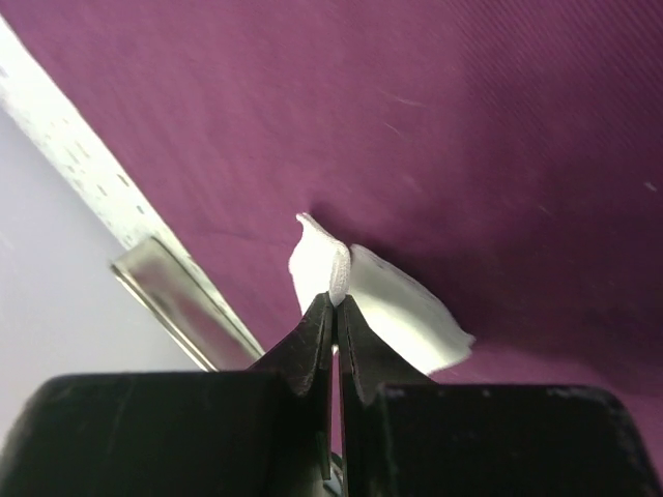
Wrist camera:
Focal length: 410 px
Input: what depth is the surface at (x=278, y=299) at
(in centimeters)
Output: 25.4 cm.
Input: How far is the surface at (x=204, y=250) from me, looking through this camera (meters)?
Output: 0.297 m.
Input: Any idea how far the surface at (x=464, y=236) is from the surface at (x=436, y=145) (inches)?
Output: 1.0 in.
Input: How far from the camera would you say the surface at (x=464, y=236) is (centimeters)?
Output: 10.4 cm.
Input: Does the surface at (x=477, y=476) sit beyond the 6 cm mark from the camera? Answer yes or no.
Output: No.
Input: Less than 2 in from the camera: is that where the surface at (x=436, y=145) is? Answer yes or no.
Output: No.
